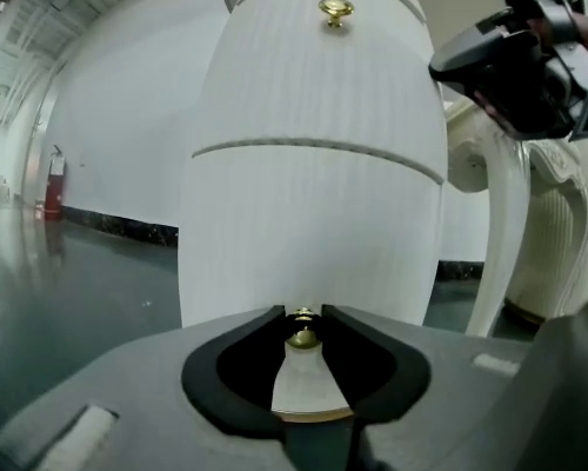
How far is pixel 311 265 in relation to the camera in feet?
0.358

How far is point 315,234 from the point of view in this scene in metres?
0.107

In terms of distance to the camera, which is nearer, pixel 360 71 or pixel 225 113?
pixel 360 71

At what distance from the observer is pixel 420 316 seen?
5.71 inches

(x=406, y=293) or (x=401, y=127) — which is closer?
(x=401, y=127)

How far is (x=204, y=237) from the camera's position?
0.454ft

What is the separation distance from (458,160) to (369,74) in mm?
248

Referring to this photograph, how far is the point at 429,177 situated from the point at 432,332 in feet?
0.396

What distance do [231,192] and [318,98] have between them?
8.5 cm

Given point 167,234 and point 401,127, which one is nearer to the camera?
point 401,127

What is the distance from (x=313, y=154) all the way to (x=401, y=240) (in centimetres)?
8.6

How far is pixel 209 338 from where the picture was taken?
0.071 metres

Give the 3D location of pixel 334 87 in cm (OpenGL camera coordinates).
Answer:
(2.5, 9.7, -9.2)

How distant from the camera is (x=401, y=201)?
0.360ft

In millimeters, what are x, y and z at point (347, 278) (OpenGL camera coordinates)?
(34, -28, -111)

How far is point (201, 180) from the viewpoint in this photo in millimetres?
138

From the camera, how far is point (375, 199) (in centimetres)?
10.5

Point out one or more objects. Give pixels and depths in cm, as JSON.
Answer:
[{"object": "lowest brass knob", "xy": [303, 333], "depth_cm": 10.9}]
